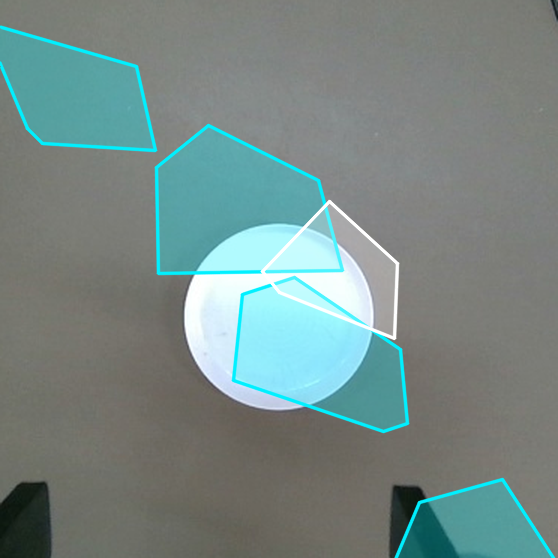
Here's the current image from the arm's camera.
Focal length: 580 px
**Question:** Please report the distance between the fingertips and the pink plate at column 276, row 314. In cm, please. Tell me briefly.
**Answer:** 42.5 cm.

